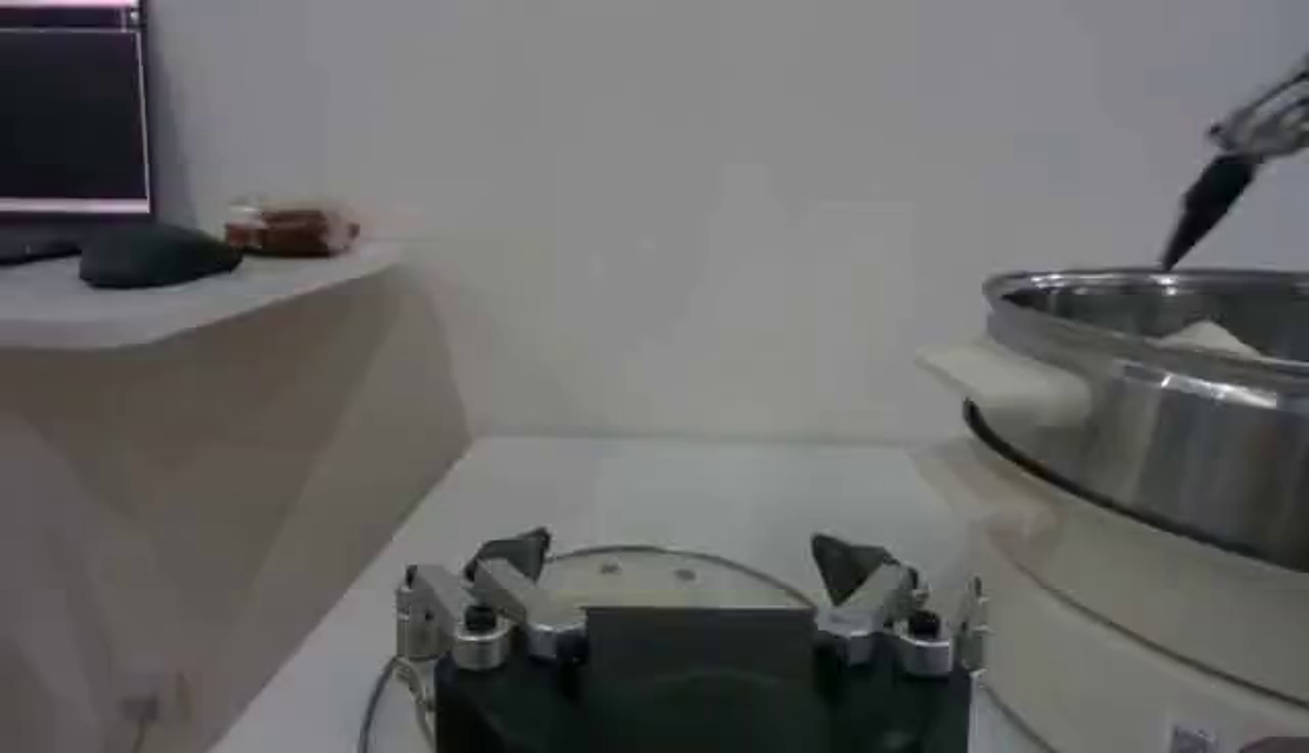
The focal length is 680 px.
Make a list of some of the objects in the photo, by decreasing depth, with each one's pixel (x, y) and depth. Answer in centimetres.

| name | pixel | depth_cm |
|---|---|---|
| black computer monitor | [74, 125] | 67.6 |
| black computer mouse | [158, 254] | 45.8 |
| white electric cooker | [1111, 631] | 30.7 |
| stainless steel steamer pot | [1074, 383] | 29.2 |

